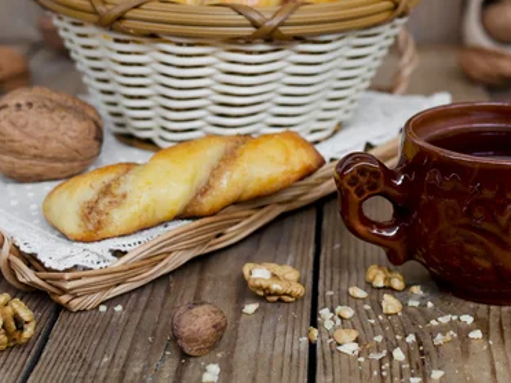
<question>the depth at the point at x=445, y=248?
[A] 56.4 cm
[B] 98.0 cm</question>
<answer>A</answer>
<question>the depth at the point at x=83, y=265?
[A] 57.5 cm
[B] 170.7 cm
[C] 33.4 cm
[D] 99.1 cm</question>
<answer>A</answer>
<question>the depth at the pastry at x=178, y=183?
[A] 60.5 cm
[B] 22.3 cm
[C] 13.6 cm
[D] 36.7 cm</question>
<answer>A</answer>
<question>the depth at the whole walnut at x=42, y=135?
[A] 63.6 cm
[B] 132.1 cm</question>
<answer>A</answer>
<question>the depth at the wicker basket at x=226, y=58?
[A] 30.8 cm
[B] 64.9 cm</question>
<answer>B</answer>
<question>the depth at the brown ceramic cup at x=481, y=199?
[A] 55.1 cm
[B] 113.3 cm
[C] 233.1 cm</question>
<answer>A</answer>
